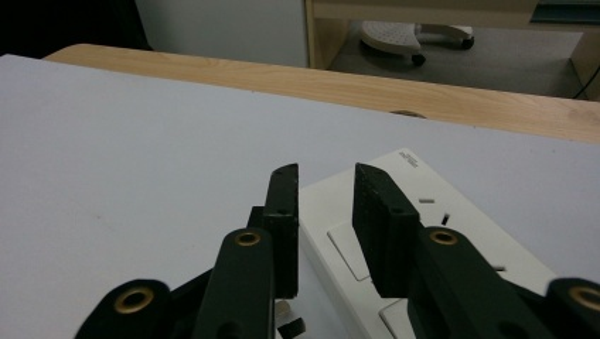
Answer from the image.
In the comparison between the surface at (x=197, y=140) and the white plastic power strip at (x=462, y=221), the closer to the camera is the white plastic power strip at (x=462, y=221).
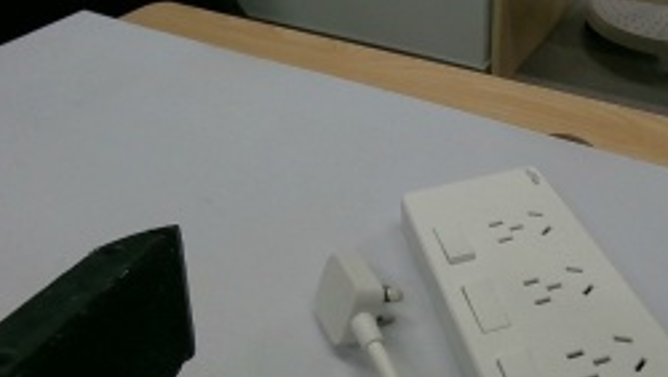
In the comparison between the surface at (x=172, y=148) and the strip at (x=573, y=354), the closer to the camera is the strip at (x=573, y=354).
